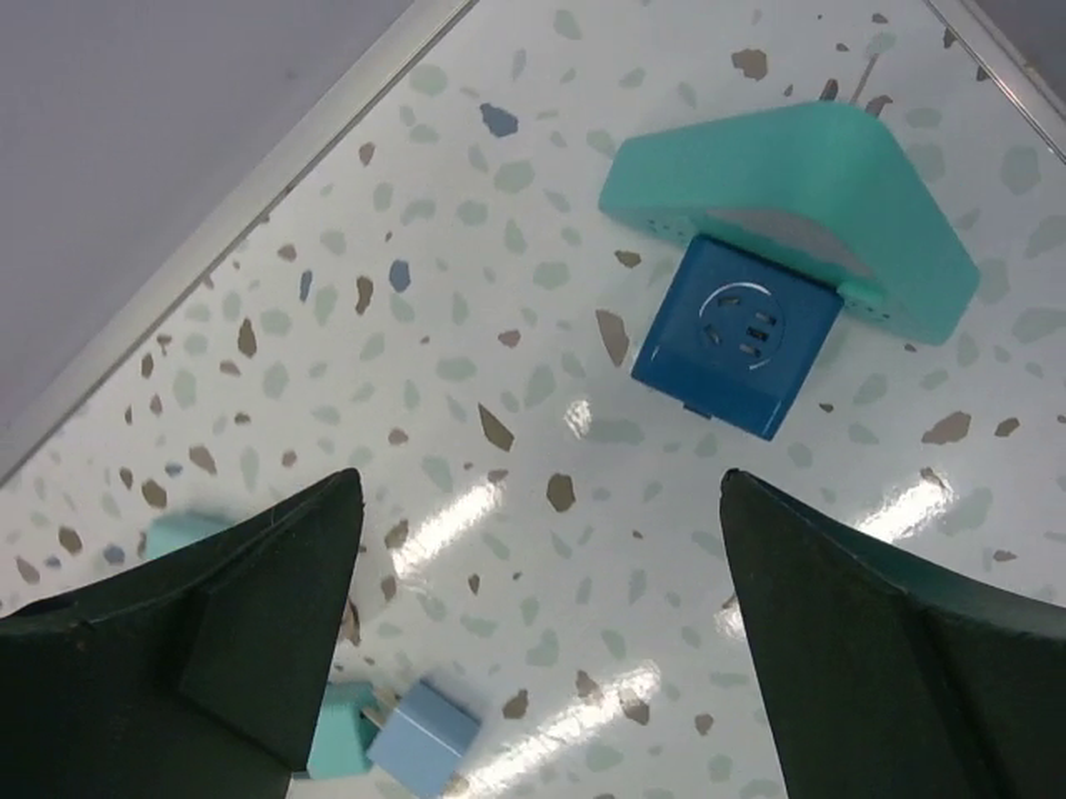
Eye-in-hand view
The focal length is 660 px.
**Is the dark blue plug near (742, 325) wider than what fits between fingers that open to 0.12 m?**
no

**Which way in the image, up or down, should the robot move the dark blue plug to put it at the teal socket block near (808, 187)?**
up

